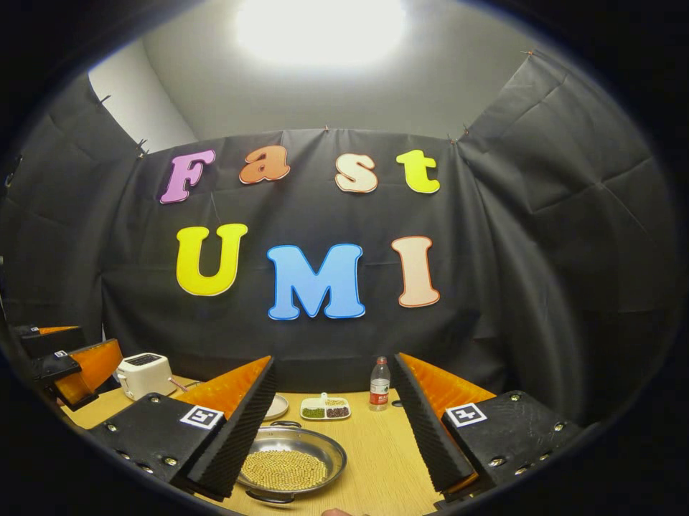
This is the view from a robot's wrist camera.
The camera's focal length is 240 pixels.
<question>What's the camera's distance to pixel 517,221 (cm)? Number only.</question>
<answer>75.0</answer>
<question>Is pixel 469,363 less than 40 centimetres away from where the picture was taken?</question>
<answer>no</answer>
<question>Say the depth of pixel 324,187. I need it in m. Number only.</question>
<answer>0.947</answer>
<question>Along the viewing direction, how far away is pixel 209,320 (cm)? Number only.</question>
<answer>75.7</answer>
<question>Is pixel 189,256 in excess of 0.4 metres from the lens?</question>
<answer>yes</answer>
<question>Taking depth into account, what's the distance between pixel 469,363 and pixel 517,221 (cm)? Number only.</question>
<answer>69.0</answer>
